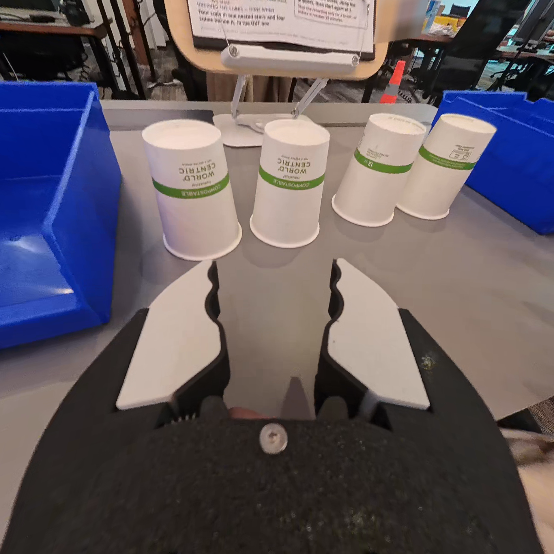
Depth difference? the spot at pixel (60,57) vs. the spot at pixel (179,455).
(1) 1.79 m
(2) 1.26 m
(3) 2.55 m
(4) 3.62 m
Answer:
(1)
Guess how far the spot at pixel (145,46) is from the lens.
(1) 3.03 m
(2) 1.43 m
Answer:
(1)
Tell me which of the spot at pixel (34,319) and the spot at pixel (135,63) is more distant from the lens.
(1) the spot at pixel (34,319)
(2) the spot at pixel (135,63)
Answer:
(2)
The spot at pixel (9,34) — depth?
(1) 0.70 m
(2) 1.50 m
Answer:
(2)
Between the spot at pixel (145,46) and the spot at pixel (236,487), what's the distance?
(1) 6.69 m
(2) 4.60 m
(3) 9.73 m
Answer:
(2)
